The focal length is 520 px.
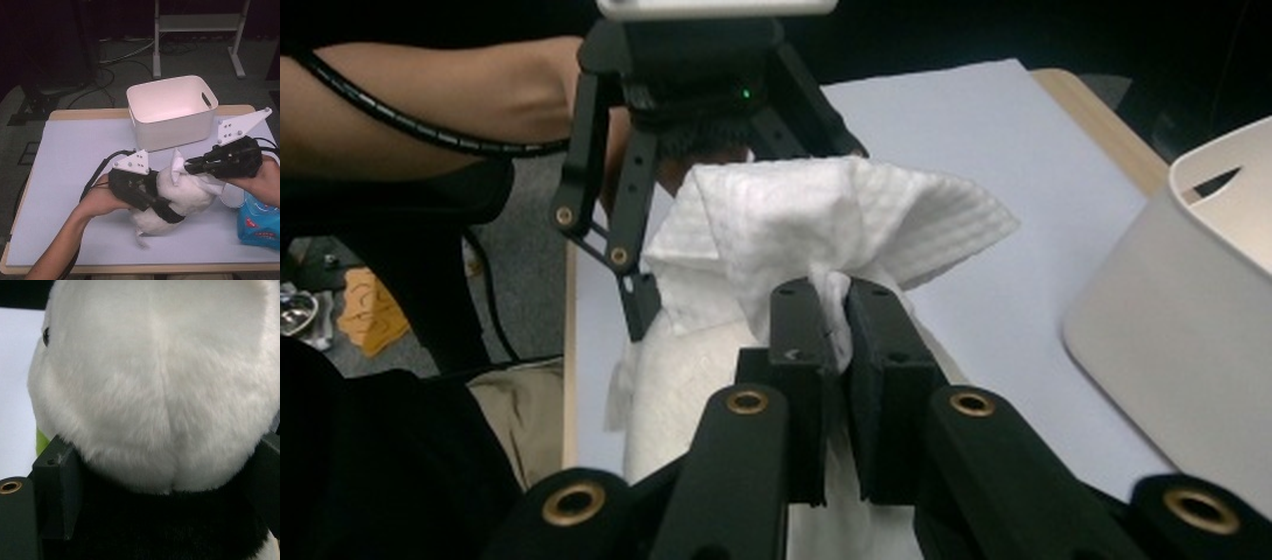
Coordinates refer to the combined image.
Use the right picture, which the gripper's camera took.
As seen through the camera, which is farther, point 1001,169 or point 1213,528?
point 1001,169

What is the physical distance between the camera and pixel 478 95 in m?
0.297

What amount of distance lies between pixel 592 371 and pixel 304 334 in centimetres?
116.3

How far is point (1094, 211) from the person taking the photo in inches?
17.95

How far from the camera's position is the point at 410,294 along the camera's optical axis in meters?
0.495

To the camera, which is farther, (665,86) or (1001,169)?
(1001,169)

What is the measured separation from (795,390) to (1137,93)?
1870mm

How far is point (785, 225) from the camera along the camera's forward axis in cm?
10.1

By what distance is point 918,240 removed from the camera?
0.125 m

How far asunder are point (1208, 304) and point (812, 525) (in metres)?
0.270

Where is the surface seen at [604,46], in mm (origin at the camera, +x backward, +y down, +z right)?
(-182, -83, -60)

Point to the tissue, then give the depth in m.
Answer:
[808, 220], 0.100 m

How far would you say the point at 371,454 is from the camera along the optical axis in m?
0.336

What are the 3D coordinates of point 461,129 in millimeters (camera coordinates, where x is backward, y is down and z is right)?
(-307, -91, -189)

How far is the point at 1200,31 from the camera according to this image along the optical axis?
1349 millimetres

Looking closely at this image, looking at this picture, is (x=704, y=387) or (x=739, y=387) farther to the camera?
(x=704, y=387)

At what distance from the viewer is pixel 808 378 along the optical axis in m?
0.075

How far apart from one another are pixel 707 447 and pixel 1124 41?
1.826 metres
